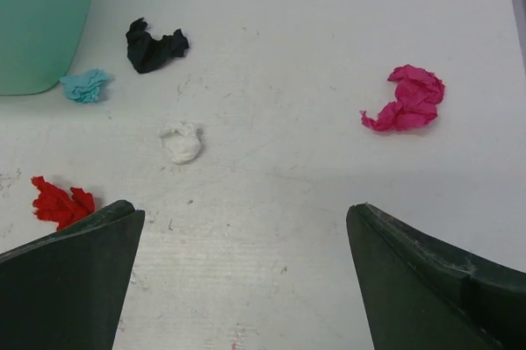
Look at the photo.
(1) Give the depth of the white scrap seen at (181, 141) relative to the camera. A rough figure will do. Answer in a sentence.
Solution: I'd estimate 37 centimetres.
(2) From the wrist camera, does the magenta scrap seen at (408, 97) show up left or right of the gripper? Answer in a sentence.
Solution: For the magenta scrap seen at (408, 97), it's right.
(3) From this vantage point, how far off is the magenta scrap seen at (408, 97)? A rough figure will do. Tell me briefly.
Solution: Around 35 centimetres.
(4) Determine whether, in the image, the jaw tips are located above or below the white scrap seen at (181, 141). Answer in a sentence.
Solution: The jaw tips appear below the white scrap seen at (181, 141) in the image.
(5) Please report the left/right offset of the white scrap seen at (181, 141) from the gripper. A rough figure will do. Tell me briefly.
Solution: Approximately 6 centimetres left.
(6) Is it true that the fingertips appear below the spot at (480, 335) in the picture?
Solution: No.
